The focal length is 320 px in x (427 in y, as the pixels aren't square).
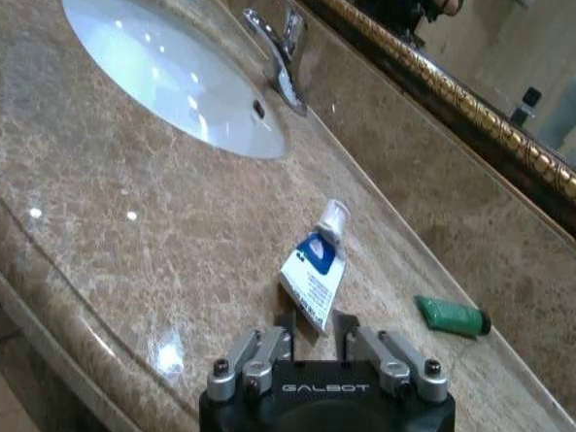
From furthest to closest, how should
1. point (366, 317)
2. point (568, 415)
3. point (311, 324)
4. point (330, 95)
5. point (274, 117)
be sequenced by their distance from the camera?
1. point (330, 95)
2. point (274, 117)
3. point (568, 415)
4. point (366, 317)
5. point (311, 324)

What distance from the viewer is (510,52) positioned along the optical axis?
232.5 cm

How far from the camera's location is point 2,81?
0.26m

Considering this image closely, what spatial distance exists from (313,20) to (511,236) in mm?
540

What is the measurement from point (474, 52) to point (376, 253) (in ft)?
8.69

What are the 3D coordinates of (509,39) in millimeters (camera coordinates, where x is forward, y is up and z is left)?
(2338, 1007, -1683)

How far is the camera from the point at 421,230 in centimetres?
51.0

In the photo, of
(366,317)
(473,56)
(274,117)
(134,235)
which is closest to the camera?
(134,235)

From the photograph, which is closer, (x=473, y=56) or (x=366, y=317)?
(x=366, y=317)

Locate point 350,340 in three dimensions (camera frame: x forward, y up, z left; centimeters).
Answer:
(16.3, -4.9, -3.3)

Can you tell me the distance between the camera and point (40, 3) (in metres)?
0.38

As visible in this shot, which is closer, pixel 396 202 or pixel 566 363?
pixel 566 363

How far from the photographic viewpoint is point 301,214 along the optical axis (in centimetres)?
36.5

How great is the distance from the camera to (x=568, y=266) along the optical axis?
1.227 ft

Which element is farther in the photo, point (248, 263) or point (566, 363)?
point (566, 363)

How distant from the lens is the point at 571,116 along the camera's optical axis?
3.446ft

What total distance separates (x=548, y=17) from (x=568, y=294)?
8.612ft

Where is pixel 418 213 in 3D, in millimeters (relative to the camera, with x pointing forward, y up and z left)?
(515, 4, -215)

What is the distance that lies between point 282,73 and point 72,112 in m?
0.42

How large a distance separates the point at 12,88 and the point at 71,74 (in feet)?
0.21

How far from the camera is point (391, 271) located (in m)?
0.39

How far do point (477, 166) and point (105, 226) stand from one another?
1.555ft

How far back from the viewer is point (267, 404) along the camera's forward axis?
116mm
